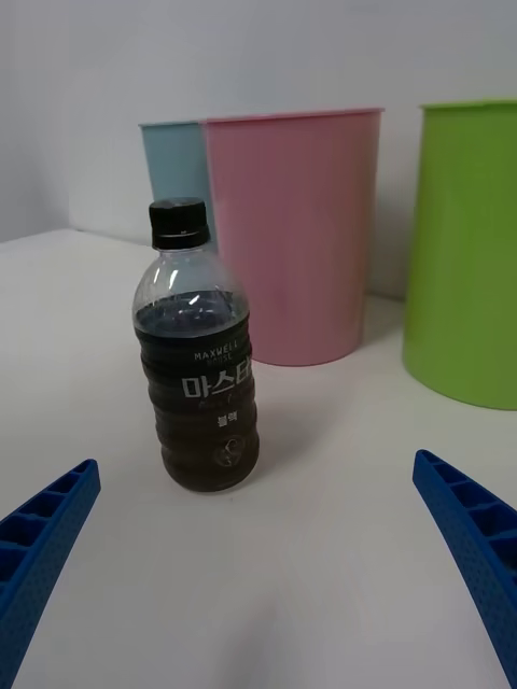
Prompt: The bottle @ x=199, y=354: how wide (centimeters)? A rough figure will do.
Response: roughly 6 cm

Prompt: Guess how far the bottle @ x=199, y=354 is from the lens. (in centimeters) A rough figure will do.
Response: roughly 23 cm

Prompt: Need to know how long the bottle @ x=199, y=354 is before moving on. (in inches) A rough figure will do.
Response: roughly 7 in

